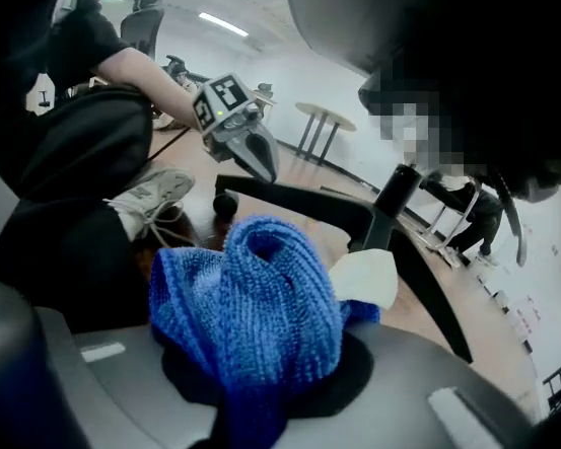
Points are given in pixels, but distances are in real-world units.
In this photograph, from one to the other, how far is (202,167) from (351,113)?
2737 millimetres

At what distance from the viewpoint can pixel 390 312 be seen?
27.8 centimetres

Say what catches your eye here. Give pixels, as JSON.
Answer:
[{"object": "blue knitted cloth", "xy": [253, 296]}]

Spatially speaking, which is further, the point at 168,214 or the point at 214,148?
the point at 168,214

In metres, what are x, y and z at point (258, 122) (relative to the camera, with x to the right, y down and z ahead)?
(-0.039, -0.189, 0.249)

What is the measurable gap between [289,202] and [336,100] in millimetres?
3007

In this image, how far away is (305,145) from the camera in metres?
2.512

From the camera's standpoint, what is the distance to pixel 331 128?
2278mm

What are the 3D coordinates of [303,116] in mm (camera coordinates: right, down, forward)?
(455, -2024, 2505)

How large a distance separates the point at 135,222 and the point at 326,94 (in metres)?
3.272

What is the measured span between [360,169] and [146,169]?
277.8 centimetres

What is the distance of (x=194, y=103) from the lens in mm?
189

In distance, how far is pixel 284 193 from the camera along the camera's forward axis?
0.284 metres

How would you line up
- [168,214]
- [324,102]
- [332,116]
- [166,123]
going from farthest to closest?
[324,102]
[332,116]
[166,123]
[168,214]

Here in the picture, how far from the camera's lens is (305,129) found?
2.416 metres

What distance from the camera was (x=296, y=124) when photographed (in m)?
2.599

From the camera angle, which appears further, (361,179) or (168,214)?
(361,179)

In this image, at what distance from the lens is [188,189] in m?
0.301
